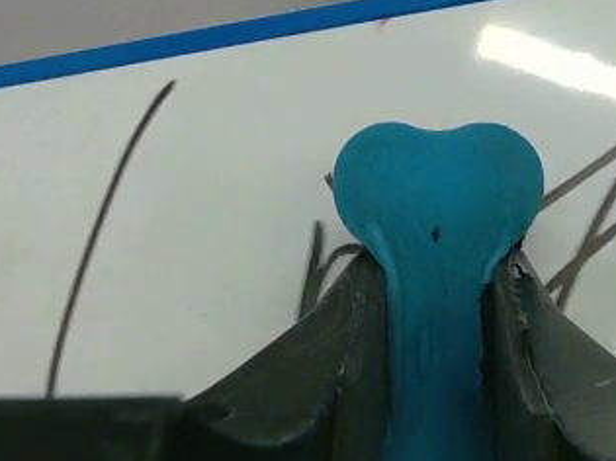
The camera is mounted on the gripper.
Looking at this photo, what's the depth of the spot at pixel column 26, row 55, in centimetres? About 36.2 centimetres.
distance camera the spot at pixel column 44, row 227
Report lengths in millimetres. I'd estimate 192 millimetres.
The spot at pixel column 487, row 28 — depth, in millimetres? Roughly 168 millimetres.
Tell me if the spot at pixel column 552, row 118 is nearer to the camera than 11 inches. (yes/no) Yes
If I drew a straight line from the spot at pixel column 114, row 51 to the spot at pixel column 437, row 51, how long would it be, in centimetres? The distance is about 7.9 centimetres.
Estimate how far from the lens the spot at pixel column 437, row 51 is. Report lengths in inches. Roughly 6.7 inches.
